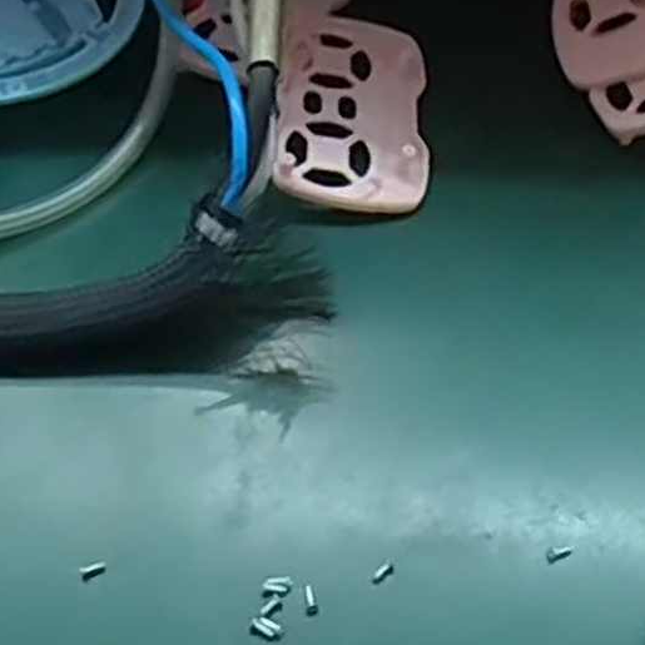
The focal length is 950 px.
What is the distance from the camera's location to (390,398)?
280mm

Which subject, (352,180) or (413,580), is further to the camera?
(352,180)

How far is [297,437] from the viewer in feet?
0.892

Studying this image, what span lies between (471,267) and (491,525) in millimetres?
90

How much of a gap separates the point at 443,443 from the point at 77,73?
0.188 meters

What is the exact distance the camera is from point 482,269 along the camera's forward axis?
0.309 meters

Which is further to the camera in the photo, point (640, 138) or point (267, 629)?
point (640, 138)

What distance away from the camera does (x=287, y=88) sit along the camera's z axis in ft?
1.114

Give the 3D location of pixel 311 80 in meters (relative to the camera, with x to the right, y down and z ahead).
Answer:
(-0.004, -0.088, 0.346)

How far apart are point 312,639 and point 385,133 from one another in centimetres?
17.9

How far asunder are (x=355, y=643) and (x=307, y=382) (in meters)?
0.079

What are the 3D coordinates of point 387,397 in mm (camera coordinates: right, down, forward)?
(19, 22, 281)

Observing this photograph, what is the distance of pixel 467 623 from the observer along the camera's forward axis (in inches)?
9.47

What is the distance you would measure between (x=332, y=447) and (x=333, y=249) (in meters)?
0.071

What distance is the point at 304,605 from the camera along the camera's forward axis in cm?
24.2

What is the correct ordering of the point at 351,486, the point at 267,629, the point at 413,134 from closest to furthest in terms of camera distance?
1. the point at 267,629
2. the point at 351,486
3. the point at 413,134

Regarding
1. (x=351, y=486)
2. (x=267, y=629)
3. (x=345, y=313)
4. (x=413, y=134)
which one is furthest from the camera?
(x=413, y=134)

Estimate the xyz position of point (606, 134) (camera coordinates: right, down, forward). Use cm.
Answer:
(10.3, -6.8, 34.5)

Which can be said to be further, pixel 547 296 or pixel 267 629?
pixel 547 296

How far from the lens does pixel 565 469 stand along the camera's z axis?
26.8 cm

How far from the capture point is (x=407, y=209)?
1.056 feet

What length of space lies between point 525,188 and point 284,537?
153 millimetres

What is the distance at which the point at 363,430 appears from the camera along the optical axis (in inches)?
10.80
